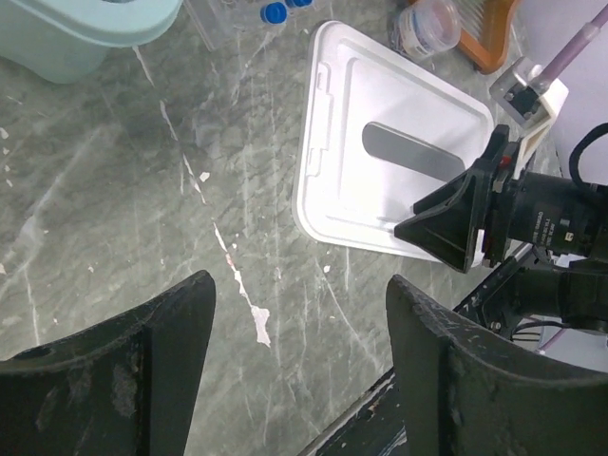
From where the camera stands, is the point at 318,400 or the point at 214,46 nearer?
the point at 214,46

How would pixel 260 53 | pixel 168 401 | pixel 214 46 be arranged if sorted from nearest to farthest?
pixel 168 401
pixel 214 46
pixel 260 53

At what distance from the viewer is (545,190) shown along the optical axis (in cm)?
30.2

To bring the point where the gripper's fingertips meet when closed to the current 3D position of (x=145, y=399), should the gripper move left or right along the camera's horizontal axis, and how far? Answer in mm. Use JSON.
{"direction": "left", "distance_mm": 33}

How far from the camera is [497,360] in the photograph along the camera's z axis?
7.2cm

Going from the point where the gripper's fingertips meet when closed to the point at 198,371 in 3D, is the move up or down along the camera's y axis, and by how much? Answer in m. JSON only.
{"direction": "down", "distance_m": 0.026}

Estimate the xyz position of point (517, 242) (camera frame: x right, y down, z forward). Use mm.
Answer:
(305, 21, 574)

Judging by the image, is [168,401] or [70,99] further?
[70,99]

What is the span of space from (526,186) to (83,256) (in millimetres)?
323

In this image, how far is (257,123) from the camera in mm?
354

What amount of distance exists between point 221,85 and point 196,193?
9.2cm

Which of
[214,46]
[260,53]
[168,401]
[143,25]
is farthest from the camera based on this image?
[260,53]

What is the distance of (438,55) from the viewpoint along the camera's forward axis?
50.0cm

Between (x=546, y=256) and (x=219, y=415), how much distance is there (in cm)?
48.2

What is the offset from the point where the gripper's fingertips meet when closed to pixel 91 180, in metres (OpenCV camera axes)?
(-0.142, -0.050, 0.132)

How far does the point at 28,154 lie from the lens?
262 mm

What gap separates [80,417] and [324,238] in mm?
320

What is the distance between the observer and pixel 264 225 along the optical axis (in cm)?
35.4

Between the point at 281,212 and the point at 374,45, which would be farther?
the point at 374,45

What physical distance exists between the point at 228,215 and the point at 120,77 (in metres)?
0.126

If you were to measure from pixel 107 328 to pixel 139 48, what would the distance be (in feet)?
0.891

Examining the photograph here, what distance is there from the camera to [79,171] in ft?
0.910

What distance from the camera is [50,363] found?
6.8cm

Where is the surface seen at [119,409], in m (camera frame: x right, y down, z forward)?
(-0.035, 0.034, 0.078)

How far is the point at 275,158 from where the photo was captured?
36.3cm

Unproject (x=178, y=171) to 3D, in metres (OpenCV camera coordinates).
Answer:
(-0.095, -0.043, 0.315)

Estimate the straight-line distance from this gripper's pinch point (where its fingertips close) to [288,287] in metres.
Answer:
0.218
